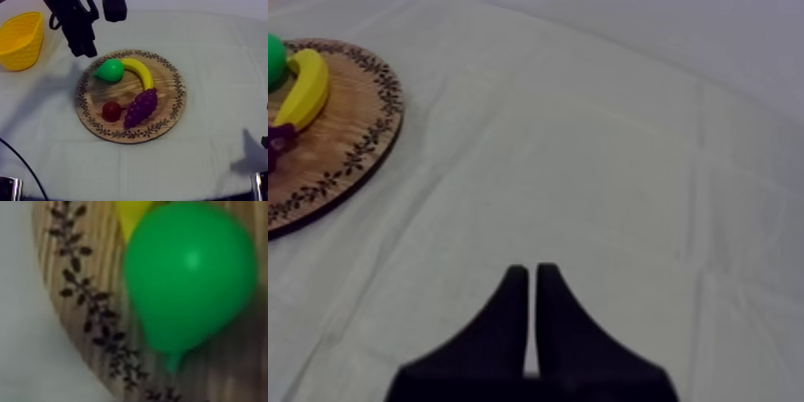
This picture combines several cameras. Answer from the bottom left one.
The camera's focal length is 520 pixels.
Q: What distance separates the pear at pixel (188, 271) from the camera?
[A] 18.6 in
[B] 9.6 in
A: [B] 9.6 in
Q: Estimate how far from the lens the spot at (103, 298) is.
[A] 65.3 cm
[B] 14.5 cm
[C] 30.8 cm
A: [C] 30.8 cm
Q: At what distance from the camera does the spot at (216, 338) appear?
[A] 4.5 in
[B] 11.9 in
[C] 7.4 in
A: [B] 11.9 in
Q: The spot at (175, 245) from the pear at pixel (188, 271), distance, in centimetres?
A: 1.4 cm
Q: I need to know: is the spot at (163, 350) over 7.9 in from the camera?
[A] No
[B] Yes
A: [B] Yes
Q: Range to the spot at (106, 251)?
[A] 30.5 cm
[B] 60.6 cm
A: [A] 30.5 cm
